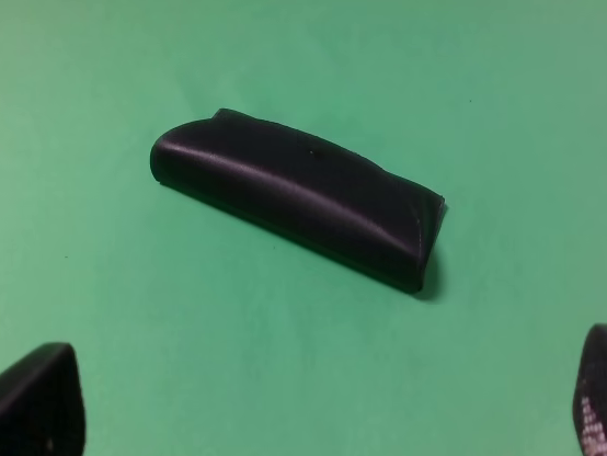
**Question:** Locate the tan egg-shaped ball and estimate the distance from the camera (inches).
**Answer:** This photo doesn't show any tan egg-shaped ball.

**Question:** Find the depth of pixel (116, 373).
**Answer:** 13.2 in

**Question:** Find the real distance, not the image one, between pixel (378, 411) and the can at (109, 183).
**Answer:** I can't spot any can.

**Question:** What is the distance between pixel (560, 382) and pixel (128, 392), measured point to point?
**Answer:** 8.5 in

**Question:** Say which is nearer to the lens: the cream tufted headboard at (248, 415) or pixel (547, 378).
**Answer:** I'd need a view that shows the cream tufted headboard, and this one doesn't.

